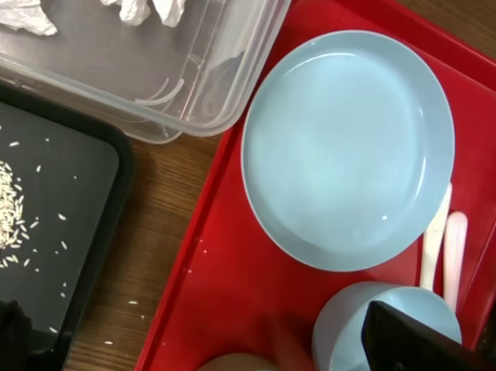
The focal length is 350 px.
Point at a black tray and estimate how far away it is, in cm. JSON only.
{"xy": [79, 187], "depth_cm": 25.0}
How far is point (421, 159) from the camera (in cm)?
29.7
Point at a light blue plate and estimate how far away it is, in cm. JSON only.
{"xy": [349, 141], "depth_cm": 28.8}
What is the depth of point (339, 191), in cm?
29.1
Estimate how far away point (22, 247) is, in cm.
24.6
